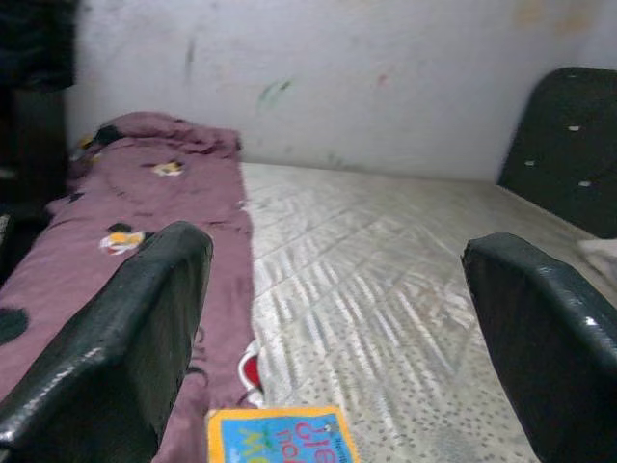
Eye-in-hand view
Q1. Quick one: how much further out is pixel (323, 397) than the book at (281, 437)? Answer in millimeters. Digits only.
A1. 85

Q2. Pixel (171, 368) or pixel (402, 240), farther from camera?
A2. pixel (402, 240)

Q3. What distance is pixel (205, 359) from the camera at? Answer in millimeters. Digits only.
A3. 554

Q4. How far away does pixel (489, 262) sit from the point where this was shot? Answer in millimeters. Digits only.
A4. 89

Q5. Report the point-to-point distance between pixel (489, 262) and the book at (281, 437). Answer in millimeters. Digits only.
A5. 466

